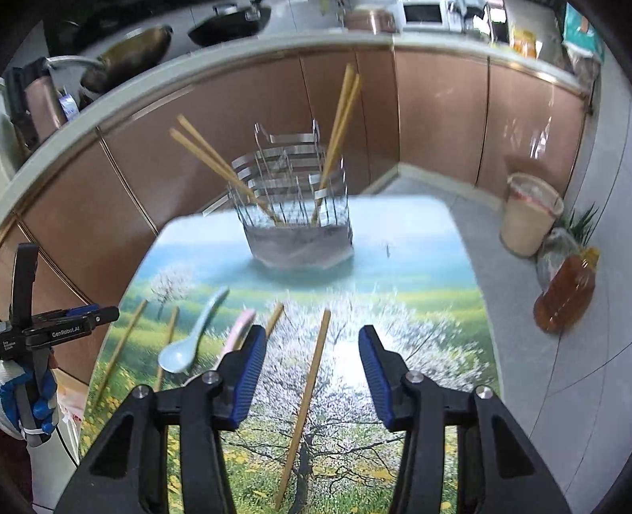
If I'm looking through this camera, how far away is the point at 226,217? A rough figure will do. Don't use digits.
Forty-seven centimetres.
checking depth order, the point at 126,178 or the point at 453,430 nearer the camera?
The point at 453,430.
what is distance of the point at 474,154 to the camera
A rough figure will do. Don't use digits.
Eighty-nine centimetres.
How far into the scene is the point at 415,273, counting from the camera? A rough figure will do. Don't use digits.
Thirty centimetres.
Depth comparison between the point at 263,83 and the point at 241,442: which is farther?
The point at 263,83.
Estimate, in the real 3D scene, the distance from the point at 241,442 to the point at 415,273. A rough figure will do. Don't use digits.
Twenty-nine centimetres.
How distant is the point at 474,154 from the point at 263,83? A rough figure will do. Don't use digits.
Ninety-five centimetres.
